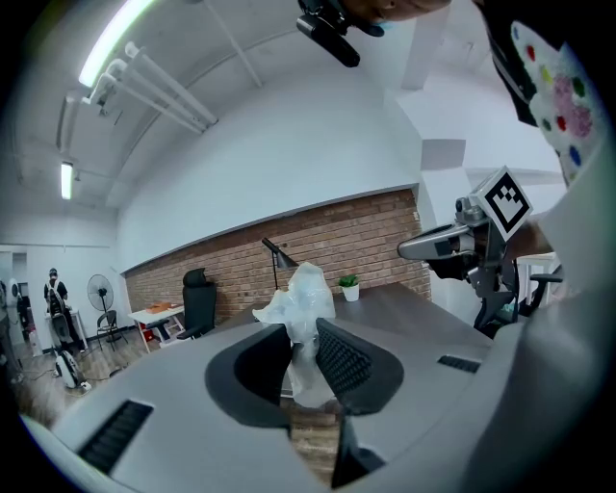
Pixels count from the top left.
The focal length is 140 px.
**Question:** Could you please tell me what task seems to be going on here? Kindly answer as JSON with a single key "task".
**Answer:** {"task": "holding a piece of crumpled, whitish translucent material with a gripper"}

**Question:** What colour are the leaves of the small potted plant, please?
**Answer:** The leaves of the small potted plant are green.

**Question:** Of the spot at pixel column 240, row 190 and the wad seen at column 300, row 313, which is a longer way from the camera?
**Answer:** the spot at pixel column 240, row 190

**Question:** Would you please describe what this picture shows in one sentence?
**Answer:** A wide-angle view from a gripper shows its dark jaws around a crumpled, whitish translucent item, with a dark tabletop, a small potted plant, a lamp and a brick wall beyond, and a person and a standing fan in the background of the room.

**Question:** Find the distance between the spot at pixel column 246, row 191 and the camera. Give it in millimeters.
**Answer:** 1110 millimetres

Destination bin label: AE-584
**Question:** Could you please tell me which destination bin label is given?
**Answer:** The destination bin label is AE-584.

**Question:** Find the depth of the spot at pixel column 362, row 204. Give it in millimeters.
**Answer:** 1056 millimetres

